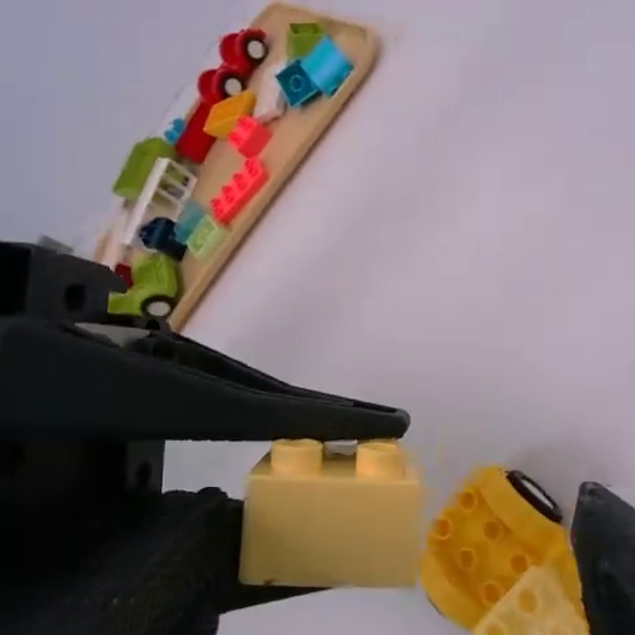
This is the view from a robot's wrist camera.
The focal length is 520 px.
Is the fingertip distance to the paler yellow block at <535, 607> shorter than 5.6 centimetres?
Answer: no
